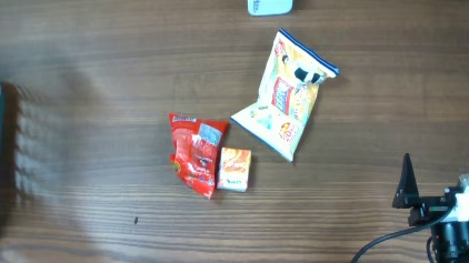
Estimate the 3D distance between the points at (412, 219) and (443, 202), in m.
0.053
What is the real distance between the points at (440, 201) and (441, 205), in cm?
0.6
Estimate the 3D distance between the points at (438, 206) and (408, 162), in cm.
7.9
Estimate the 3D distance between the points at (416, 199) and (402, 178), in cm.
6.2
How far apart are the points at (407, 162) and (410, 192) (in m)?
0.055
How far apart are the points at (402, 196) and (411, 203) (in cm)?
2.0
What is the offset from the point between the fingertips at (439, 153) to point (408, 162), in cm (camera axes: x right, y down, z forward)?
-5.1, 1.3, -1.7
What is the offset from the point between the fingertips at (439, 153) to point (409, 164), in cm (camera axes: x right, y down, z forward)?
-5.0, 1.6, -2.0
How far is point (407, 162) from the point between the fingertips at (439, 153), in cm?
5.7
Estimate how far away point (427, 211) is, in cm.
68.0
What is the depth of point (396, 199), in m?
0.734
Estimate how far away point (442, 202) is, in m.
0.682
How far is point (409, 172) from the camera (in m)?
0.713
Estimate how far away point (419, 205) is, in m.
0.690
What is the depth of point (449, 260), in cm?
66.7
